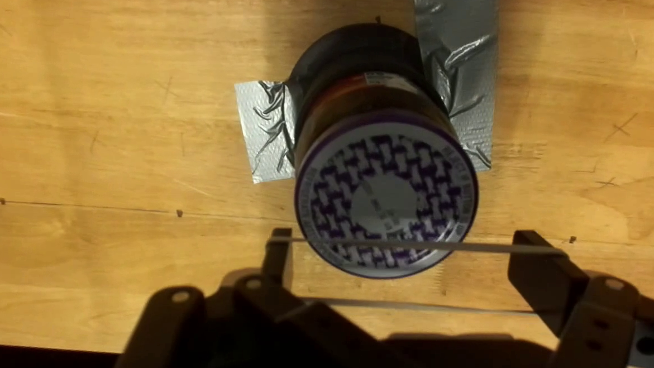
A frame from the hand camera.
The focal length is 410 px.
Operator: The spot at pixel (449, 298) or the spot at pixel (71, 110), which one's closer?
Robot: the spot at pixel (71, 110)
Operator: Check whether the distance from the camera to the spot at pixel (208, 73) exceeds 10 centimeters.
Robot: yep
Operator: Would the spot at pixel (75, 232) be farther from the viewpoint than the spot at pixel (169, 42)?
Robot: yep
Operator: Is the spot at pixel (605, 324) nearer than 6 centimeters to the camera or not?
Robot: nope
